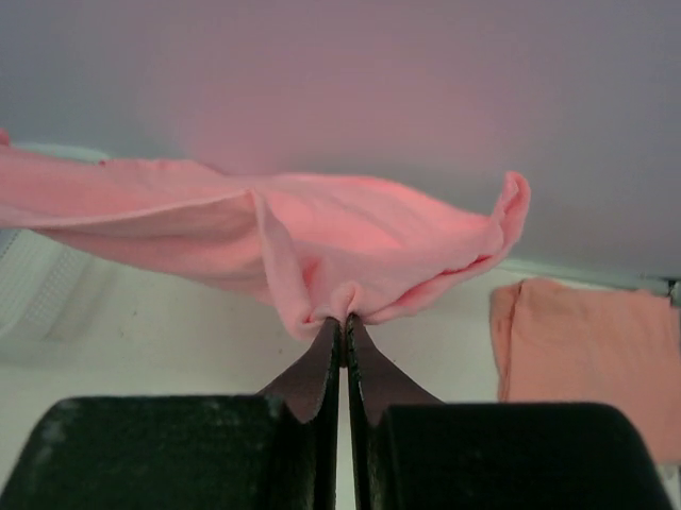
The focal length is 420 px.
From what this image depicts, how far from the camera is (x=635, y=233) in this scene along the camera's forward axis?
562mm

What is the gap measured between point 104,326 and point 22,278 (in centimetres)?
20.1

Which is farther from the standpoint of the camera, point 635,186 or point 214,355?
point 214,355

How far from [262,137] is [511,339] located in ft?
1.445

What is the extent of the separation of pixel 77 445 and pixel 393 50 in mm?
451

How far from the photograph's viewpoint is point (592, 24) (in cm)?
35.1

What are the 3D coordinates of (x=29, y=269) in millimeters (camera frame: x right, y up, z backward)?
(-566, -14, -732)

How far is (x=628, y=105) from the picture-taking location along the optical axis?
1.331ft

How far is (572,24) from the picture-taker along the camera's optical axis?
355 mm

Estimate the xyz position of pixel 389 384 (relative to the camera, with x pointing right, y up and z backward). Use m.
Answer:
(0.008, -0.025, -0.086)

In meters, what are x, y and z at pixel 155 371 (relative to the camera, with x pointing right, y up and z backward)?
(-0.291, -0.165, -0.626)

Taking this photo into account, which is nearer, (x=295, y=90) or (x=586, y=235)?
(x=295, y=90)

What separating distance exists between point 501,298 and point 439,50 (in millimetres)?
363

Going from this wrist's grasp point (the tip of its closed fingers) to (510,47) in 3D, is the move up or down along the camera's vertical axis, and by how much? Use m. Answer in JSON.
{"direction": "up", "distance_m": 0.217}

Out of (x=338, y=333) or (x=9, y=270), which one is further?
(x=9, y=270)

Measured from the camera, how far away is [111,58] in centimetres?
51.5

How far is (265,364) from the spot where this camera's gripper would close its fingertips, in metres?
0.500

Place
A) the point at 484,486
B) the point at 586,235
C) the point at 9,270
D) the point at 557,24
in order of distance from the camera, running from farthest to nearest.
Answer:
the point at 9,270 → the point at 586,235 → the point at 557,24 → the point at 484,486

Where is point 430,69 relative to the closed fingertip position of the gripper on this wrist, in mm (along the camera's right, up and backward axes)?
(84, 214, -275)

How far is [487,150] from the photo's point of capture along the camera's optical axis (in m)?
0.498

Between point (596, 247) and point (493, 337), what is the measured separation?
0.662 feet

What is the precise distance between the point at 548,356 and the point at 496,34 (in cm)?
40.2

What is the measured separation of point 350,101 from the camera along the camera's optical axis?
1.587 feet

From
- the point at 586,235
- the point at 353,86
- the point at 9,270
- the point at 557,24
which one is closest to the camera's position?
the point at 557,24

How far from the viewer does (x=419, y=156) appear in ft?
1.750

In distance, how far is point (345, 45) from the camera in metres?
0.422

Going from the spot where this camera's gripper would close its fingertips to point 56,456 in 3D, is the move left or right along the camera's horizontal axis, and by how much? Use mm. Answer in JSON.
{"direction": "left", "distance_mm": 20}
